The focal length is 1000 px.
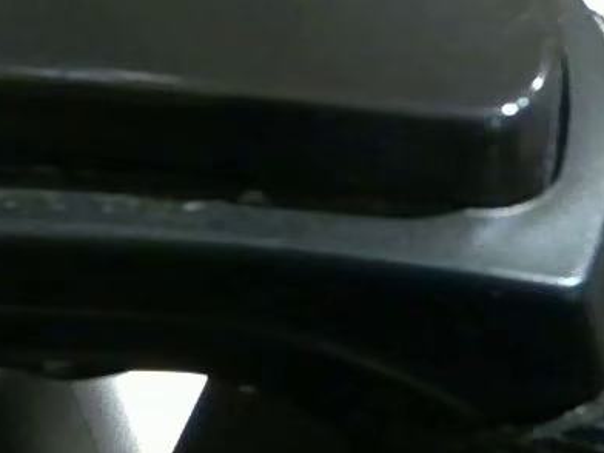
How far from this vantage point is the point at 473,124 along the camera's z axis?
0.06 m

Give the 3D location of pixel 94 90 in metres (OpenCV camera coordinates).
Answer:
(-0.012, -0.008, 0.060)

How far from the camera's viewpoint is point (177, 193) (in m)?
0.06

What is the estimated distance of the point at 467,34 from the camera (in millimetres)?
67

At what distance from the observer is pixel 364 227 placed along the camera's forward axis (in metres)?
0.06

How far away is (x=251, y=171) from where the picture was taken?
6.2 cm

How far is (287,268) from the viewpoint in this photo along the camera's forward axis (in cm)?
6.0

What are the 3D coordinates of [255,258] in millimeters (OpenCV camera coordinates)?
(-3, 2, 60)

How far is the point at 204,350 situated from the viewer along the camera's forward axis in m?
0.06

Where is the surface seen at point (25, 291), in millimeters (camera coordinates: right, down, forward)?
(-16, 4, 62)

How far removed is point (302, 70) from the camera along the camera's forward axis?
0.203 ft

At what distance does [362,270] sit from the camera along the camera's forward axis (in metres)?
0.06
